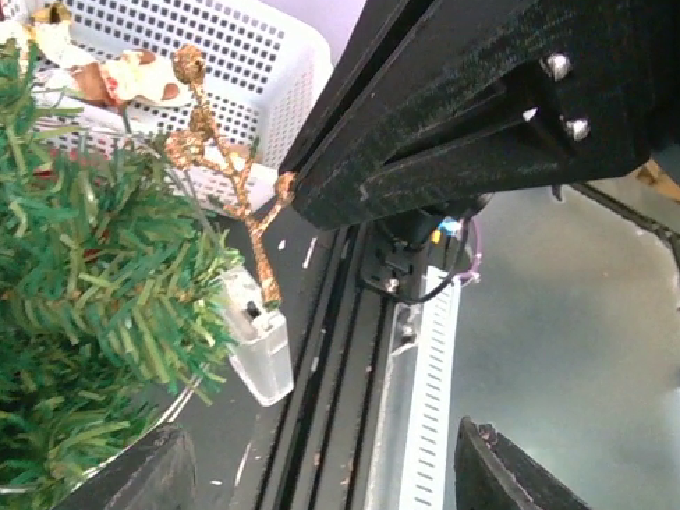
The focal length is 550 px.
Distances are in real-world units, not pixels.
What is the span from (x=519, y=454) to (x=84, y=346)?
0.563 ft

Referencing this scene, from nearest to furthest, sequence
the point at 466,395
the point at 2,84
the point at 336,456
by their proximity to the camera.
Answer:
the point at 2,84, the point at 336,456, the point at 466,395

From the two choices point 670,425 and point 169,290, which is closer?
point 169,290

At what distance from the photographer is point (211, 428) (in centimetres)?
40.9

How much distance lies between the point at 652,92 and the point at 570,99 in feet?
0.05

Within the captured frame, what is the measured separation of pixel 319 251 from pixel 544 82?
46.3 cm

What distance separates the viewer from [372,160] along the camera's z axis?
11.9 cm

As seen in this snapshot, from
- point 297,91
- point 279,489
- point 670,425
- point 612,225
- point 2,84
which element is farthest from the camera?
point 612,225

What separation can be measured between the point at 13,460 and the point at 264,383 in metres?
0.10

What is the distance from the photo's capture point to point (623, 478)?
0.56m

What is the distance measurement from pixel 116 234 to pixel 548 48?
13.6cm

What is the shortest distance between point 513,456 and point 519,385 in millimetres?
536

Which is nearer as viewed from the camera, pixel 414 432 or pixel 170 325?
pixel 170 325

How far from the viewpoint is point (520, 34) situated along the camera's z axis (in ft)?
0.30

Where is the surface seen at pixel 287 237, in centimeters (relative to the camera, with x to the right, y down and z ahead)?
(-5.4, -1.8, 56.1)

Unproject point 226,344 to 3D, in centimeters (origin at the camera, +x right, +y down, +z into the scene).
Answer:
(-4.2, 3.4, 20.3)

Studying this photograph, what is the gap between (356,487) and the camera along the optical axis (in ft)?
1.42

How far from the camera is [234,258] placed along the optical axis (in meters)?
0.23

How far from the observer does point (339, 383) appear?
487 millimetres

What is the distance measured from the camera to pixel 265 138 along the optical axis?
0.60m

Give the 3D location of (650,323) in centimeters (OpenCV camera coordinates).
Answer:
(42.5, 9.5, 75.6)

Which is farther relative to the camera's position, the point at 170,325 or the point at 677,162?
the point at 170,325

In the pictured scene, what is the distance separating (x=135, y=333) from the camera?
158 millimetres
